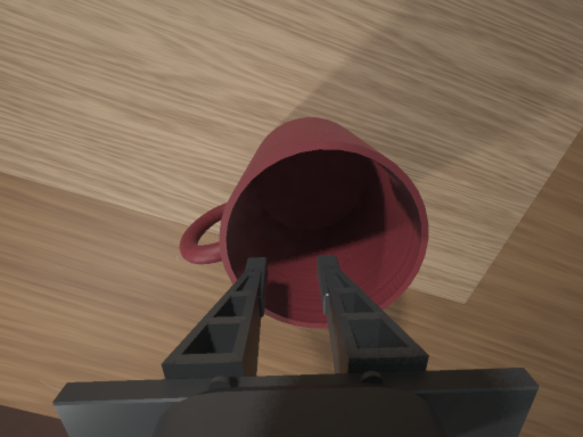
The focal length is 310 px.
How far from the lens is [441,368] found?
315 millimetres

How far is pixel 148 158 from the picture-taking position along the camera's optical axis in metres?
0.231

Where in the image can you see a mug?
(317,220)

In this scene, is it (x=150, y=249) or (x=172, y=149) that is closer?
(x=172, y=149)

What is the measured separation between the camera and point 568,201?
0.805 ft

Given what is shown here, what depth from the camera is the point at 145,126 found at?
0.728ft

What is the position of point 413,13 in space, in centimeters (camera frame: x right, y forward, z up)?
(7.8, 19.5, 13.1)

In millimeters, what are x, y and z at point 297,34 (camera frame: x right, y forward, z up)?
(4, 200, 120)

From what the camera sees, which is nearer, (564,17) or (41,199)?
(564,17)

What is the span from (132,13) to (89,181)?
124 mm

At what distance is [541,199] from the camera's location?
245mm

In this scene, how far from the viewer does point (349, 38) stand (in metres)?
0.200

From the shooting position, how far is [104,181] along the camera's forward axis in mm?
238

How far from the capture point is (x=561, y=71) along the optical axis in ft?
0.682

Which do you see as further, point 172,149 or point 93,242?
point 93,242

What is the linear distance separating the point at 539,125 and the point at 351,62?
14.5cm

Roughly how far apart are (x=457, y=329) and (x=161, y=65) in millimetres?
336

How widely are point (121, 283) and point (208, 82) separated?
0.191 m
